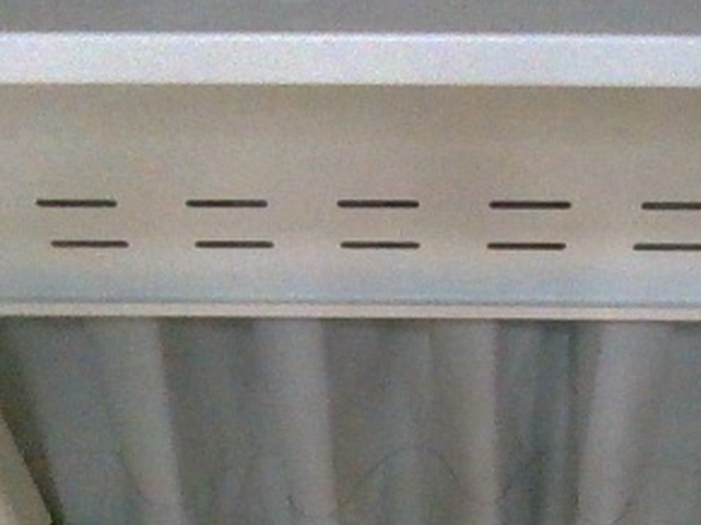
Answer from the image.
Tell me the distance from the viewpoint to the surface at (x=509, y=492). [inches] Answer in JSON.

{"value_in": 29.7}

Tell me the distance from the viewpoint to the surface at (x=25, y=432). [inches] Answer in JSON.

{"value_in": 30.8}

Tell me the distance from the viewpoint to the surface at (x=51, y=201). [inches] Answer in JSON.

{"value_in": 24.2}

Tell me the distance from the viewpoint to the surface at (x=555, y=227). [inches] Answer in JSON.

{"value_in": 24.1}

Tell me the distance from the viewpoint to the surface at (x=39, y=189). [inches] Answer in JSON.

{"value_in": 24.1}

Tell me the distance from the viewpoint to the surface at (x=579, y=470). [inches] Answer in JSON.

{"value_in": 28.6}

